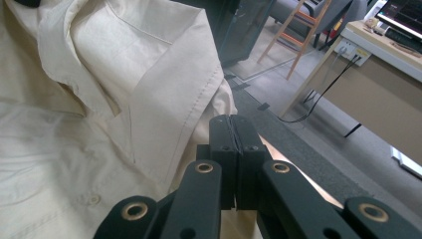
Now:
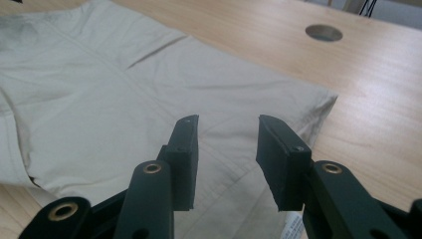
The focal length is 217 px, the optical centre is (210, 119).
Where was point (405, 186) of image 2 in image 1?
out of view
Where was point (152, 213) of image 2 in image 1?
on the gripper
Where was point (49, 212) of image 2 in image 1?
on the gripper
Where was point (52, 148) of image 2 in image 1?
out of view
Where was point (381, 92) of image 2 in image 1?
out of view
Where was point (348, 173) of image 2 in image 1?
on the gripper
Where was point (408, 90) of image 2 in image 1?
out of view
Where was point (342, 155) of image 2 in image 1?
out of view
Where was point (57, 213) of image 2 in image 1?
on the gripper
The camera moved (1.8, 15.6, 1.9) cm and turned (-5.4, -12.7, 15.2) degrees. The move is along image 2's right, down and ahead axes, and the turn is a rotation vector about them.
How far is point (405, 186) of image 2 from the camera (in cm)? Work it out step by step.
Same point in image 1: out of view, so can't triangulate
Estimated depth ≈ 15.6 cm
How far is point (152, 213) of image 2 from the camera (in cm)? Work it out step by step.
Same point in image 1: it moves with the camera, so can't triangulate
Estimated depth ≈ 5.0 cm
